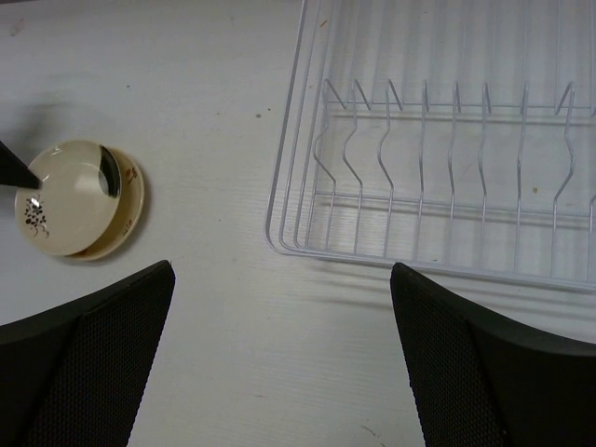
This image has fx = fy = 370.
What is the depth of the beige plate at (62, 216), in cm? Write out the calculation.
True span: about 15.2 cm
Opposite edges: (42, 251), (94, 143)
Span in the image = sqrt((94 - 42)^2 + (251 - 143)^2) = 120 px
Depth = focal length * true span / span in the image = 370 * 15.2 / 120 = 46.9 cm
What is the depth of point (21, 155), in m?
0.530
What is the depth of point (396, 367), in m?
0.363
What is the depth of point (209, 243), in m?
0.436
